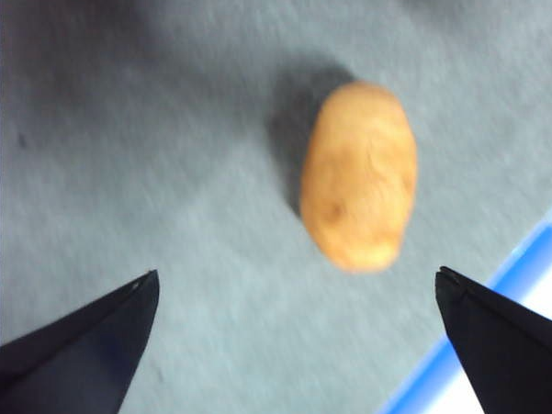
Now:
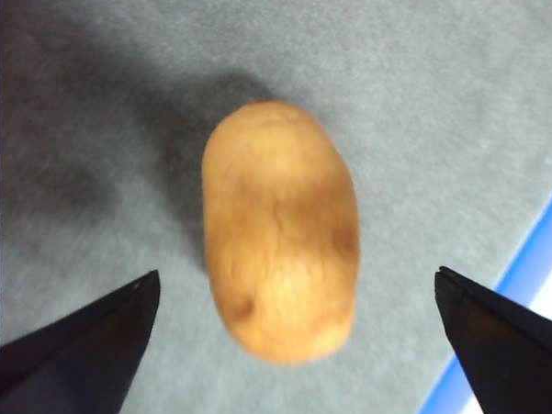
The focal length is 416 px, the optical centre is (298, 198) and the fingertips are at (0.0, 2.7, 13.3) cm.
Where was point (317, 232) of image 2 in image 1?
[392, 174]
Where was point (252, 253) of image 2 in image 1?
[347, 175]
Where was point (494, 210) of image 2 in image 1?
[508, 212]
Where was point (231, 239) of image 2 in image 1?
[335, 163]
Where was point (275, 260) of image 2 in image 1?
[362, 183]
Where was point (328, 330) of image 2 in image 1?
[384, 246]
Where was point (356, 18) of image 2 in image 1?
[429, 47]
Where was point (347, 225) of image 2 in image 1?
[410, 177]
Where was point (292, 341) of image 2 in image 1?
[359, 247]
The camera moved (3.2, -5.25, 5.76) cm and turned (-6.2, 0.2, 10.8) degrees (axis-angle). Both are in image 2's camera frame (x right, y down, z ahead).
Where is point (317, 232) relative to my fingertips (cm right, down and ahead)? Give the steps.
Same point in image 1: (392, 174)
Lens distortion: small
With the camera's turn undone = (392, 174) rotated by (6.2, -0.2, -10.8) degrees = (381, 111)
Parallax in y = 111 − 232 = -121 px
Pixels from centre = 111 − 198 = -87 px
Depth = (focal length × move down − pixels from centre × move ahead) / parallax = (416 × (-5.25) − (-87) × 5.76) / (-121) = (-2184 − (-501.12)) / (-121) = -1682.88 / (-121) = 13.9 cm
Right of the camera = (x − centre x) × depth / focal length = (317 − 298) × 13.9 / 416 = 0.6 cm
Down from the camera = (y − centre y) × depth / focal length = (232 − 198) × 13.9 / 416 = 1.1 cm
Offset = (right, down, depth) − fingertips = (0.6, 1.1, 13.9) − (0.0, 2.7, 13.3) = (0.6, -1.6, 0.6) cm
Would closing now pinch that exact spot? maybe
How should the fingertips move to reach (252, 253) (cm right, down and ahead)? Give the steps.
Same point in image 1: (347, 175)
Lens distortion: small
With the camera's turn undone = (347, 175) rotated by (6.2, -0.2, -10.8) degrees = (337, 121)
Parallax in y = 121 − 253 = -132 px
Pixels from centre = 121 − 198 = -77 px
Depth = (focal length × move down − pixels from centre × move ahead) / parallax = (416 × (-5.25) − (-77) × 5.76) / (-132) = (-2184 − (-443.52)) / (-132) = -1740.48 / (-132) = 13.2 cm
Right of the camera = (x − centre x) × depth / focal length = (252 − 298) × 13.2 / 416 = -1.5 cm
Down from the camera = (y − centre y) × depth / focal length = (253 − 198) × 13.2 / 416 = 1.7 cm
Offset = (right, down, depth) − fingertips = (-1.5, 1.7, 13.2) − (0.0, 2.7, 13.3) = (-1.5, -1.0, -0.1) cm
Would closing now pinch that exact spot? yes
